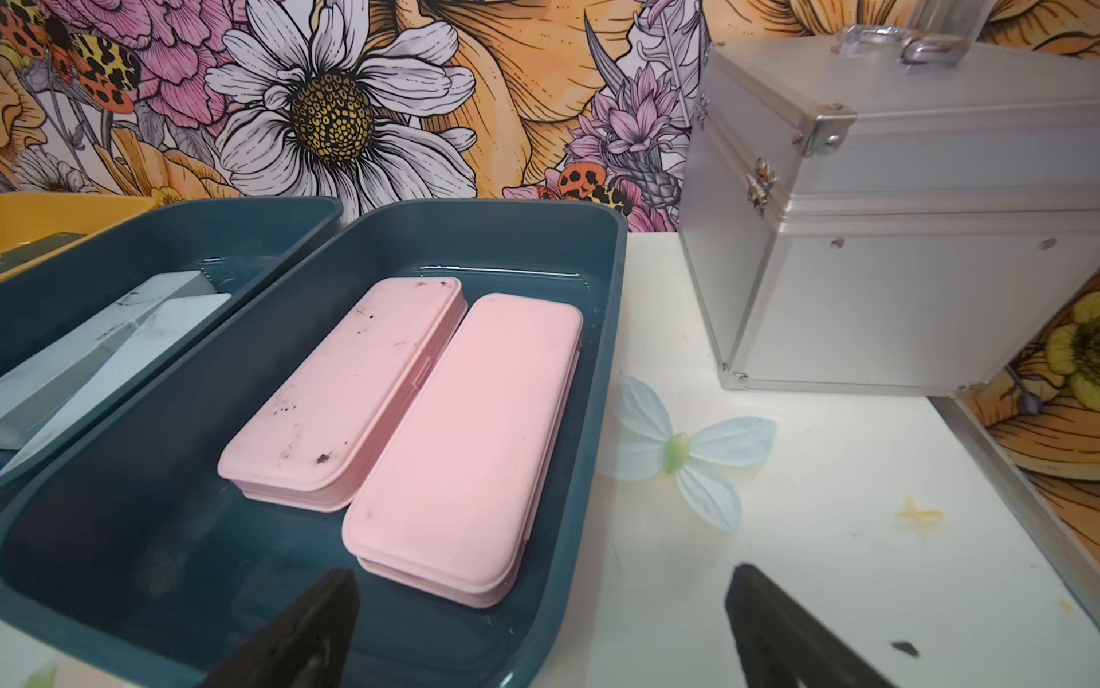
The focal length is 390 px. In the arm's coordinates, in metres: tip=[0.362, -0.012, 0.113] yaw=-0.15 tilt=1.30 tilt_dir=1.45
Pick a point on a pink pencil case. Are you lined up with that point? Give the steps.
Pink pencil case: pixel (299, 457)
Going straight down, the gripper lands at: (553, 628)
Error right in the picture ≈ -0.145 m
Error up in the picture ≈ 0.088 m
Picture right, in the arm's axes = (cos(yaw), sin(yaw)) = (cos(-0.15), sin(-0.15)) = (0.989, -0.149)
Picture up, in the arm's axes = (-sin(yaw), cos(yaw)) = (0.149, 0.989)
Move = error right * picture right + error up * picture up = -0.145 * (0.989, -0.149) + 0.088 * (0.149, 0.989) = (-0.130, 0.109) m
Target = tip + move = (0.362, -0.012) + (-0.130, 0.109) = (0.232, 0.097) m
Length of the move = sqrt((-0.130)^2 + 0.109^2) = 0.170 m
Lined up (within 0.02 m)? 0.170 >= 0.02, so no
